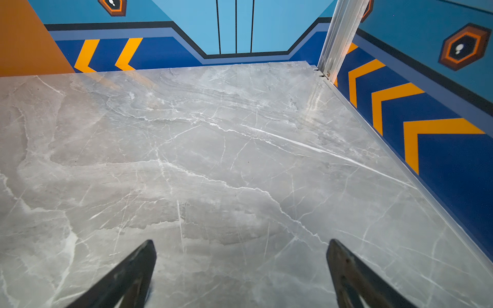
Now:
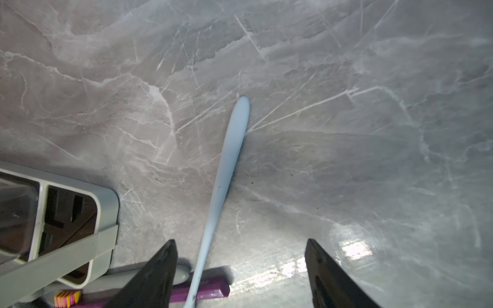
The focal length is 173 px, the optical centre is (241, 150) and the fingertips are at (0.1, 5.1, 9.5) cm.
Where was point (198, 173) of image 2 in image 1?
out of view
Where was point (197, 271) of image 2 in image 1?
out of view
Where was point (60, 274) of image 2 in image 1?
out of view
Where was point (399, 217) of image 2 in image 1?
out of view
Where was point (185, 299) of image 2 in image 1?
out of view
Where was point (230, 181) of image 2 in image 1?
out of view
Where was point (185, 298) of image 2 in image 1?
out of view
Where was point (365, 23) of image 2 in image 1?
[268, 250]
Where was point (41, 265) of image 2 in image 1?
out of view
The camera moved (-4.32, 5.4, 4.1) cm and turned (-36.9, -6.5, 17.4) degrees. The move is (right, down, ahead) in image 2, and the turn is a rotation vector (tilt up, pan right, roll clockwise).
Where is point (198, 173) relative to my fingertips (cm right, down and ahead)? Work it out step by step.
Match in image 1: out of view, so can't triangulate
Depth ~ 15.6 cm
Right of the camera ~ -3.9 cm
Down from the camera ~ 1.9 cm
Offset = (right, down, depth) - fingertips = (-3.9, 1.9, 15.6) - (0.1, 5.1, 9.5) = (-4.0, -3.2, 6.1) cm
Between the fingers? no
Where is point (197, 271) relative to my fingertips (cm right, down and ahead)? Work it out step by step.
Match in image 1: out of view, so can't triangulate
Depth ~ 15.0 cm
Right of the camera ~ -3.8 cm
Down from the camera ~ 9.9 cm
Offset = (right, down, depth) - fingertips = (-3.8, 9.9, 15.0) - (0.1, 5.1, 9.5) = (-3.9, 4.8, 5.5) cm
Between the fingers? no
